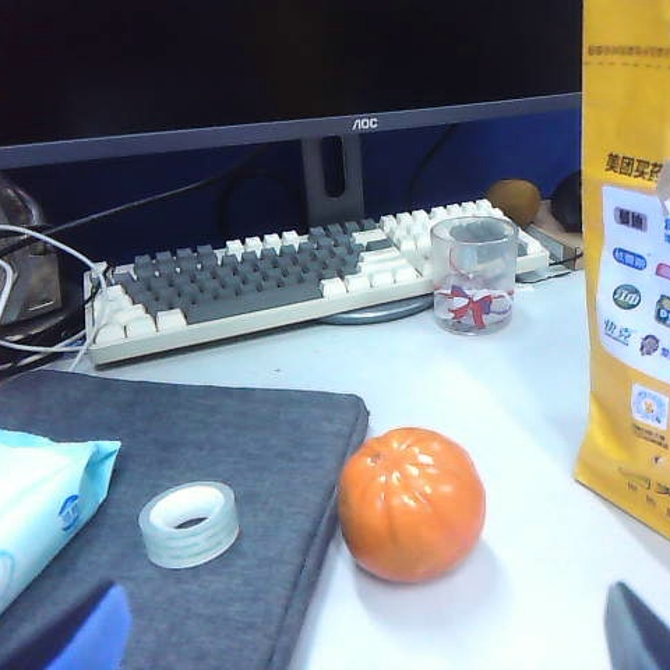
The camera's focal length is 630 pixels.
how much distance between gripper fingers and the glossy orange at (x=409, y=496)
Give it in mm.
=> Close to 208 mm.
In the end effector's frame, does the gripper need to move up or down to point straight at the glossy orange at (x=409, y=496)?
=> The gripper should go down.
